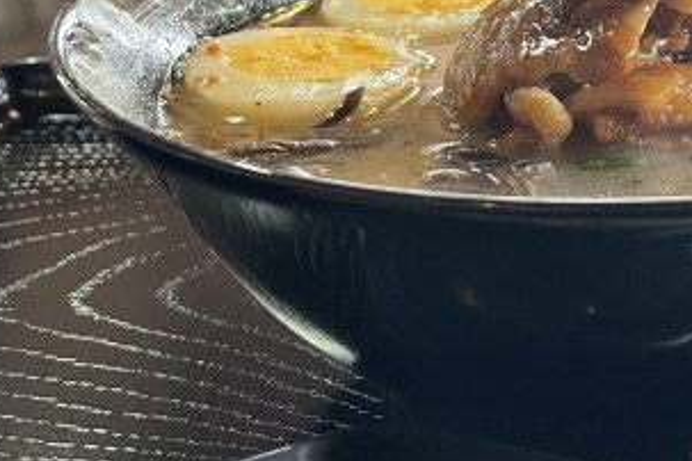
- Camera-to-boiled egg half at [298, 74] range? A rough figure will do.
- The camera is 426 millimetres from the boiled egg half at [298, 74].
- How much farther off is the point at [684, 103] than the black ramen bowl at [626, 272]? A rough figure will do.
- About 63 millimetres further away.
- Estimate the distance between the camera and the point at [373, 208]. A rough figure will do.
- It's roughly 326 millimetres from the lens.
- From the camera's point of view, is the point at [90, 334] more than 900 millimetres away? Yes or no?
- no
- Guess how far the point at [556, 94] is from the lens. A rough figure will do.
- I'd say 392 millimetres.
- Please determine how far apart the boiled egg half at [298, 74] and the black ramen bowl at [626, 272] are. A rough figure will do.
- Estimated: 122 millimetres.
